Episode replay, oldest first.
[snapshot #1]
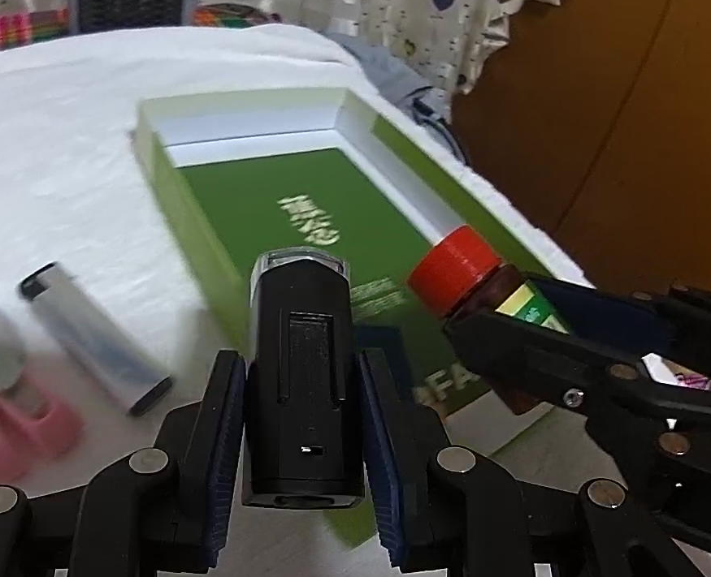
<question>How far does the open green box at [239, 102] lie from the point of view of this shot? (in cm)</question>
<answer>About 28.3 cm</answer>
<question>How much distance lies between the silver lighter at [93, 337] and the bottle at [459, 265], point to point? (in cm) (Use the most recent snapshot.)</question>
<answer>About 13.5 cm</answer>
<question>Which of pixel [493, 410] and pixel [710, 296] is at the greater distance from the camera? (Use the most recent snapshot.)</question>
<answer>Pixel [493, 410]</answer>
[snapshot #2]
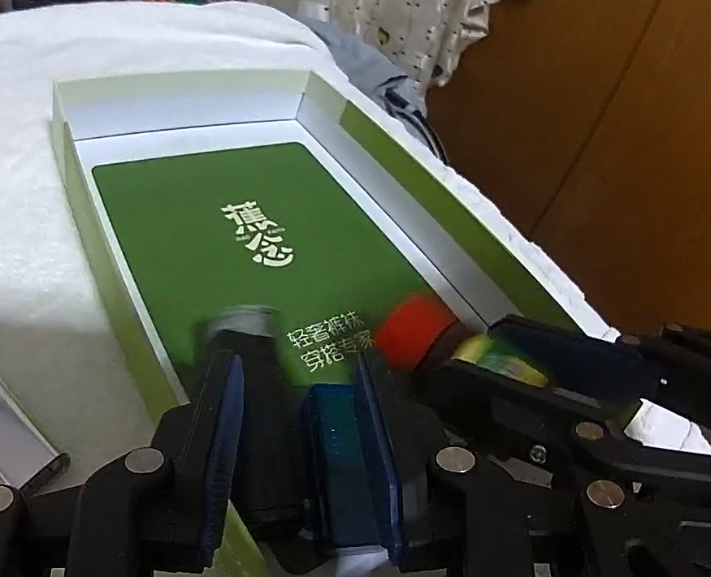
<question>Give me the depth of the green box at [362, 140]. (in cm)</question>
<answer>About 25.0 cm</answer>
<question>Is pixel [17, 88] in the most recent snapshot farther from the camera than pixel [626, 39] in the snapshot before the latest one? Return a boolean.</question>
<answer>False</answer>
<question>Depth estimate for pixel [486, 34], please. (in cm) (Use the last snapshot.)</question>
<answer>About 87.8 cm</answer>
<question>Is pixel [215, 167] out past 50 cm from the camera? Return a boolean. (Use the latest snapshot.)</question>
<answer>False</answer>
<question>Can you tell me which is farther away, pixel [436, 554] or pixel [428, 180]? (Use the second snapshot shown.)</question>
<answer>Pixel [428, 180]</answer>
